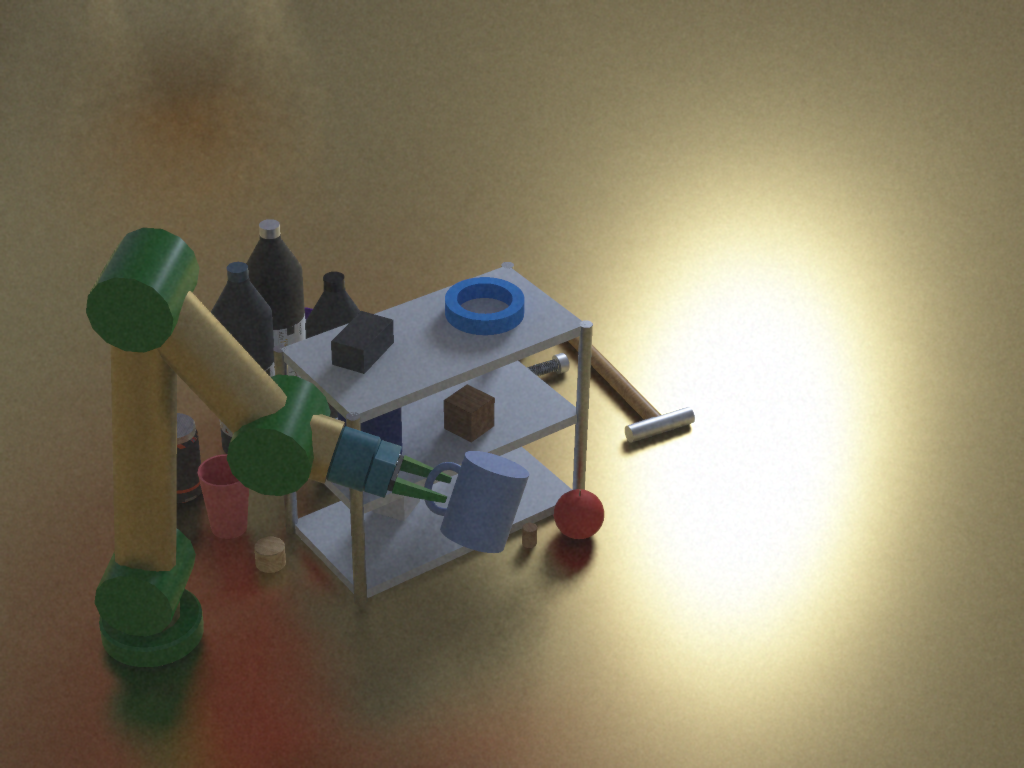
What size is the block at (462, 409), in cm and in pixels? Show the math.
True size ≈ 7.8 cm
Endpoints: (444, 400), (493, 425)
Size in the image = √((493 − 444)² + (425 − 400)²) = 55 px
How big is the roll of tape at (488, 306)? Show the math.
True size ≈ 10.5 cm
Endpoints: (445, 306), (523, 306)
Size in the image = 523 − 445 = 78 px
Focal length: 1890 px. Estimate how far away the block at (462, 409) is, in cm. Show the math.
Distance from the camera = focal length × true size ÷ size in the image = 1890 × 7.8 ÷ 55 = 268.0 cm
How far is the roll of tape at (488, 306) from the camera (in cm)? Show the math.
Distance from the camera = focal length × true size ÷ size in the image = 1890 × 10.5 ÷ 78 = 254.4 cm
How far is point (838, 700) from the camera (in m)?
2.420
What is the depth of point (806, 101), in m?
3.789
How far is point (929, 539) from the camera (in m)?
2.684
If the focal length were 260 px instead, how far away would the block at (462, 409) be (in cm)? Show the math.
Distance from the camera = focal length × true size ÷ size in the image = 260 × 7.8 ÷ 55 = 36.9 cm
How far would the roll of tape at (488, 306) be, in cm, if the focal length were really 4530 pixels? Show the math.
Distance from the camera = focal length × true size ÷ size in the image = 4530 × 10.5 ÷ 78 = 609.8 cm
